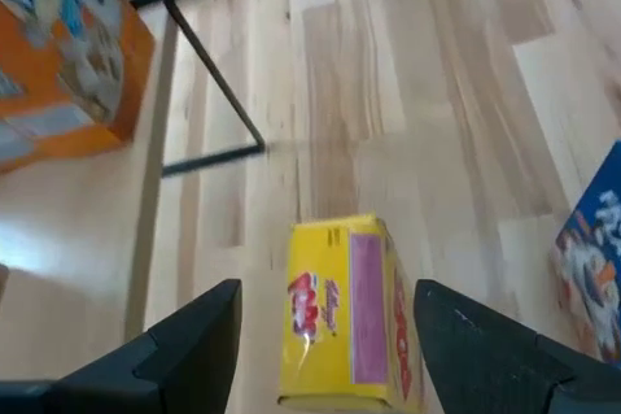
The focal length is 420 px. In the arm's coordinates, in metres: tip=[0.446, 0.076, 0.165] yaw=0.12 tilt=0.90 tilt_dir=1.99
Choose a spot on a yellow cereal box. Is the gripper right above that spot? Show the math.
Yellow cereal box: pixel (351, 360)
Spot straight below the gripper: (370, 339)
Error right in the image ≈ -0.007 m
Error up in the image ≈ -0.007 m
Image right, in the arm's axes = (cos(yaw), sin(yaw)) = (cos(0.12), sin(0.12)) = (0.993, 0.120)
Image up, in the arm's axes = (-sin(yaw), cos(yaw)) = (-0.120, 0.993)
Move = error right × image right + error up × image up = -0.007 × (0.993, 0.120) + (-0.007) × (-0.120, 0.993) = (-0.006, -0.008) m
Goal = tip + move = (0.446, 0.076) + (-0.006, -0.008) = (0.440, 0.068) m
Distance to move = √((-0.006)² + (-0.008)²) = 0.010 m
Lined up (within 0.02 m)? 0.010 < 0.02, so yes
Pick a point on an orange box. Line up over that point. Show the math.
Orange box: pixel (14, 65)
Spot straight below the gripper: (370, 339)
Error right in the image ≈ -0.103 m
Error up in the image ≈ 0.086 m
Image right, in the arm's axes = (cos(yaw), sin(yaw)) = (cos(0.12), sin(0.12)) = (0.993, 0.120)
Image up, in the arm's axes = (-sin(yaw), cos(yaw)) = (-0.120, 0.993)
Move = error right × image right + error up × image up = -0.103 × (0.993, 0.120) + 0.086 × (-0.120, 0.993) = (-0.113, 0.073) m
Goal = tip + move = (0.446, 0.076) + (-0.113, 0.073) = (0.333, 0.149) m
Distance to move = √((-0.113)² + 0.073²) = 0.135 m
Lined up before moving (within 0.02 m)? 0.135 ≥ 0.02, so no
